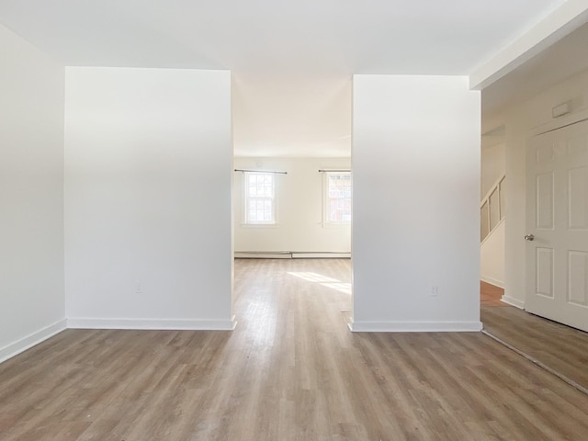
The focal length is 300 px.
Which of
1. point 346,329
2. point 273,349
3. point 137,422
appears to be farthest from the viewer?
point 346,329

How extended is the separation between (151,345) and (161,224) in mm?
1089

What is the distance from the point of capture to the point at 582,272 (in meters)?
2.96

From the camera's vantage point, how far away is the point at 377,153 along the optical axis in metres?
2.97

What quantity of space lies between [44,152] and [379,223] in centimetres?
312

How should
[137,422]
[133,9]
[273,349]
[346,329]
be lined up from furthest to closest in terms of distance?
[346,329], [273,349], [133,9], [137,422]

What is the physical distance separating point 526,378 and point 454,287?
97 cm

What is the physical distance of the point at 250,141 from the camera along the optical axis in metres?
5.83

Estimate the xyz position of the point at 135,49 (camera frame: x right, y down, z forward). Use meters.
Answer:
(-1.33, -1.44, 2.55)

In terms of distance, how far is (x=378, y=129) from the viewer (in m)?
2.97

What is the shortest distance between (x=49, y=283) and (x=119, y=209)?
87 cm

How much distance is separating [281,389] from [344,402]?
0.40 m

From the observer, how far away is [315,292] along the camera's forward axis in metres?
4.37

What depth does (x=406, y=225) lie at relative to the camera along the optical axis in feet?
9.75

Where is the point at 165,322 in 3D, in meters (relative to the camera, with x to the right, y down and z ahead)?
(-1.24, 0.98, 2.95)

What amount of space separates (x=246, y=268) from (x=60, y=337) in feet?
12.2

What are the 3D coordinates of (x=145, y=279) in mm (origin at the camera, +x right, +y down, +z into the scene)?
(-1436, 574, 2945)

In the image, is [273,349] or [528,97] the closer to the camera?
[273,349]

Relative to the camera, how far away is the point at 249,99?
361cm

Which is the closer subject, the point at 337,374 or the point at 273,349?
the point at 337,374

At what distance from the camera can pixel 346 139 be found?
18.2ft

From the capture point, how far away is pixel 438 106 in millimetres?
2971

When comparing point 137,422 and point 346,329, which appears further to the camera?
point 346,329
